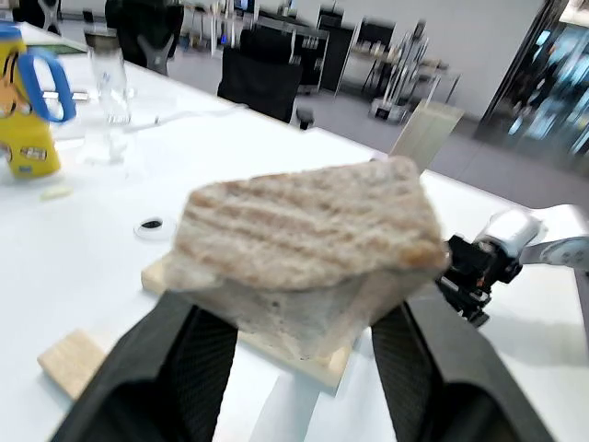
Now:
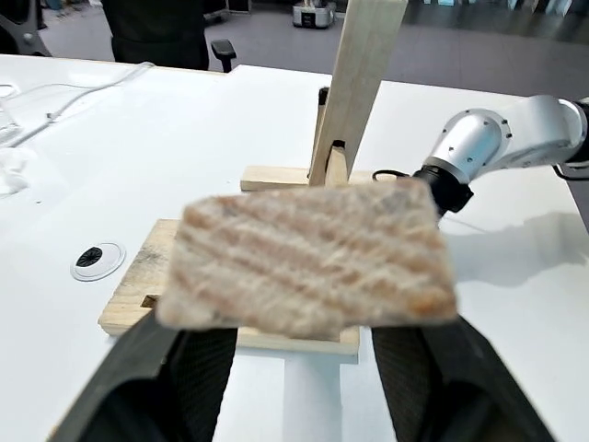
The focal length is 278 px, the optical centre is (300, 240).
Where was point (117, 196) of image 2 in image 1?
[186, 190]
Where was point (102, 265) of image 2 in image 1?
[160, 232]
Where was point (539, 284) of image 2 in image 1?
[529, 379]
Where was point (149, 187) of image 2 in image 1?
hidden
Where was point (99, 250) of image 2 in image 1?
[160, 221]
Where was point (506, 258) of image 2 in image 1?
[503, 346]
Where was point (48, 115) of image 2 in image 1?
[156, 119]
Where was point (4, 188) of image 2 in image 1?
[106, 156]
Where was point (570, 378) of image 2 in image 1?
out of view
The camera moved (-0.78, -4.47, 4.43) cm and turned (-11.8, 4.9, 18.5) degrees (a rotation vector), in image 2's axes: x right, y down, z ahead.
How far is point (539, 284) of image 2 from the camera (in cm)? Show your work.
Match in image 1: (529, 379)
Lens distortion: small
With the camera's turn undone = (529, 379) rotated by (11.8, -4.9, -18.5) degrees = (502, 243)
Disparity in y = 243 − 284 = -41 px
Pixels from centre = 243 − 240 = 3 px
Depth = (focal length × move down − pixels from centre × move ahead) / disparity = (278 × (-4.47) − 3 × 4.43) / (-41) = (-1242.66 − 13.29) / (-41) = -1255.95 / (-41) = 30.6 cm
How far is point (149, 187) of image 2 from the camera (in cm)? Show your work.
Match in image 1: hidden, so can't triangulate
Estimated depth ≈ 41.1 cm
